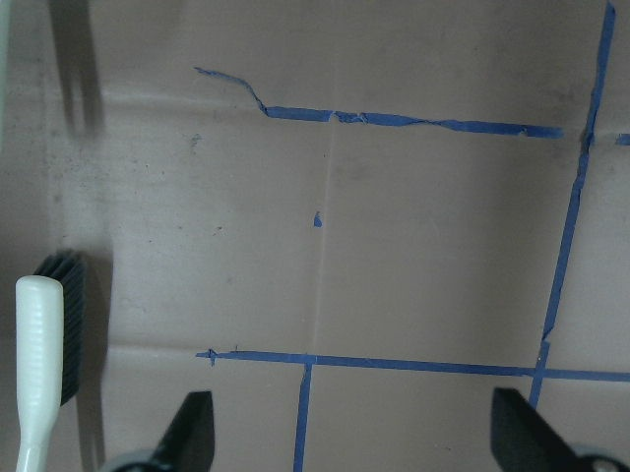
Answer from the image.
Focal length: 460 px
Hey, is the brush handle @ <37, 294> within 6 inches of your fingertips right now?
No
